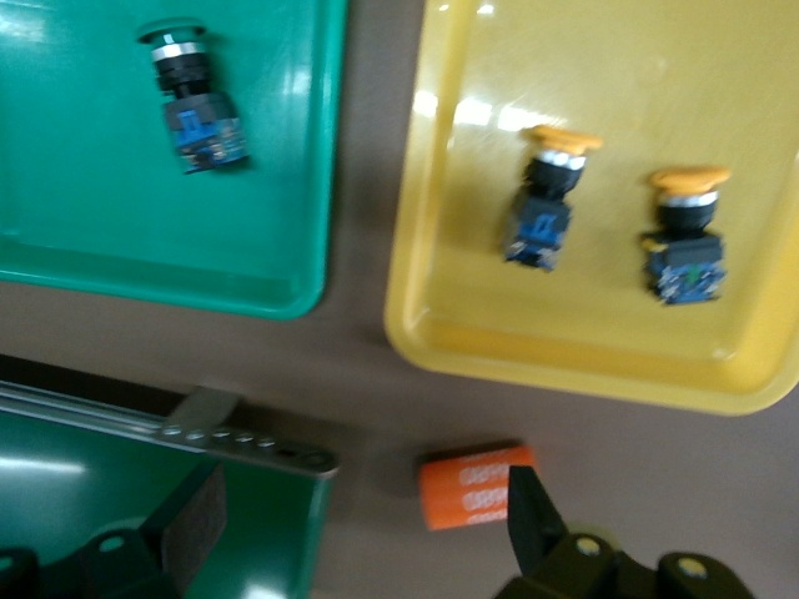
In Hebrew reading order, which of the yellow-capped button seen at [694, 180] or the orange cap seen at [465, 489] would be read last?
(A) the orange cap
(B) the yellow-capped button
(A) the orange cap

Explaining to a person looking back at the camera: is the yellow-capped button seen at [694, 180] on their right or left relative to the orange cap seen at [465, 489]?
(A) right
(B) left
(B) left

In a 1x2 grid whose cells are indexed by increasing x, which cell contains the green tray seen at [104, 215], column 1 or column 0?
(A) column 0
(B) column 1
(A) column 0

